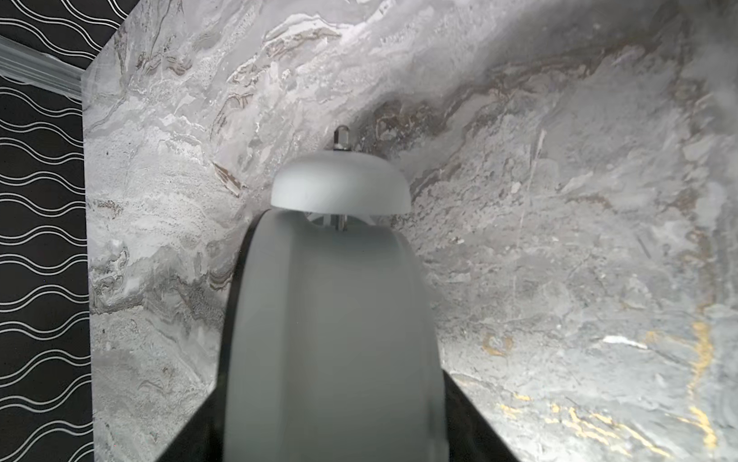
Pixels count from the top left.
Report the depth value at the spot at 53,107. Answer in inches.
Around 15.7in

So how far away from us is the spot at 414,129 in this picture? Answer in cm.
Around 19.8cm

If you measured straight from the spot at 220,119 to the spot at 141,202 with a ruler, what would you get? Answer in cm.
Around 14.9cm

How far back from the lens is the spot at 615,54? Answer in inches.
Around 6.2in

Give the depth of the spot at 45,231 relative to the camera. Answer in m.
Around 0.368m

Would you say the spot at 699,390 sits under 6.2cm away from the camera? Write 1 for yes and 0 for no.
0

